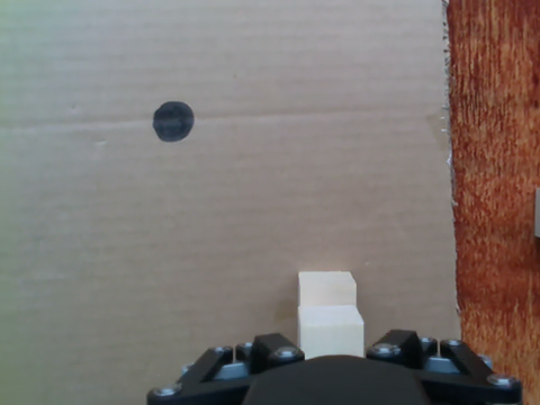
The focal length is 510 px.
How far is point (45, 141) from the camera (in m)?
0.27
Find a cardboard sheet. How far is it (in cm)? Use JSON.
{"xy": [152, 236], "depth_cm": 28.0}
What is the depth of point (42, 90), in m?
0.27
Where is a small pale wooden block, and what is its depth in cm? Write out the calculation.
Pixel: (326, 287)
Edges: (299, 289), (356, 289)
Apparent span = 356 - 299 = 57 px
Physical span ~ 2.9 cm
Depth = focal length * physical span / apparent span = 510 * 2.9 / 57 = 25.9 cm
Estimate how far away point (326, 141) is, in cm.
28.8
